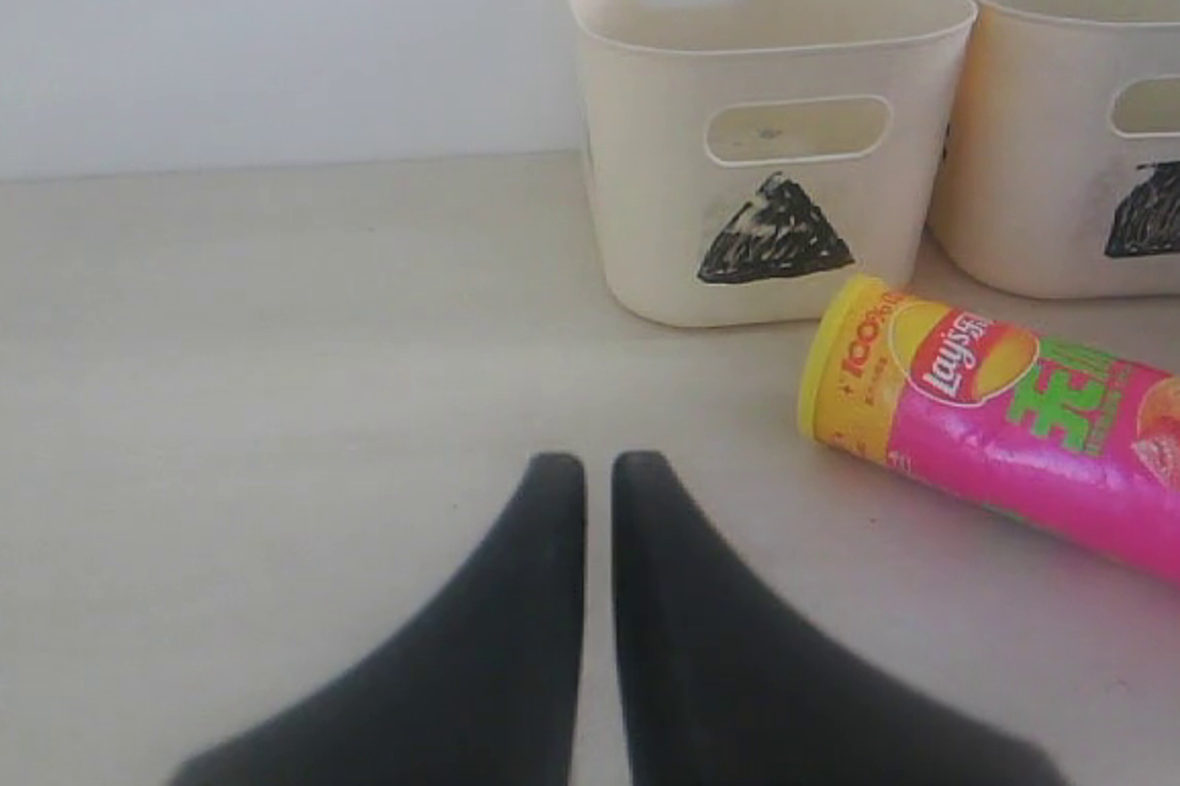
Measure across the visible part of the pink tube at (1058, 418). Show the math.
True span ≈ 6.1 cm
Endpoints: (1020, 517), (1086, 347)
Apparent span = √((1086 − 1020)² + (517 − 347)²) = 182 px
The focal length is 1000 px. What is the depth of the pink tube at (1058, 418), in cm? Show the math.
Depth = focal length × true span / apparent span = 1000 × 6.1 / 182 = 33.5 cm
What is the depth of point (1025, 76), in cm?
43.9
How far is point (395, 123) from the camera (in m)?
0.675
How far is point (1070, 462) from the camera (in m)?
0.318
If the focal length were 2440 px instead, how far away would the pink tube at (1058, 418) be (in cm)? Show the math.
Depth = focal length × true span / apparent span = 2440 × 6.1 / 182 = 81.8 cm
